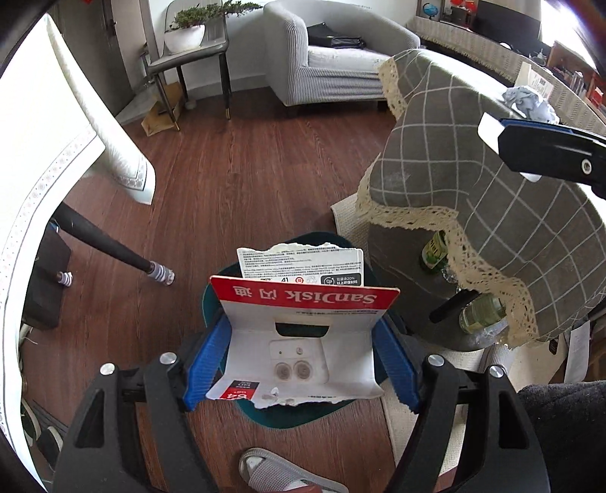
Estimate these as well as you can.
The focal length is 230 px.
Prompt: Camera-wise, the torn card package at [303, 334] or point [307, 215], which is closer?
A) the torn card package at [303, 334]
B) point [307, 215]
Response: A

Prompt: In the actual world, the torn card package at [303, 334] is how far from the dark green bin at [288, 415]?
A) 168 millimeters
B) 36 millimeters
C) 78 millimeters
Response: A

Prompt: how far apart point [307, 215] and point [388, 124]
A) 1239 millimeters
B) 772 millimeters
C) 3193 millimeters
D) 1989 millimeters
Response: B

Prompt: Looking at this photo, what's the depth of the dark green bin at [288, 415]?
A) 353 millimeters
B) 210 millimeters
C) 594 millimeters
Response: B

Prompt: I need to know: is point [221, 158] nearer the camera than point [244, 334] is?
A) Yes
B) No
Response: B

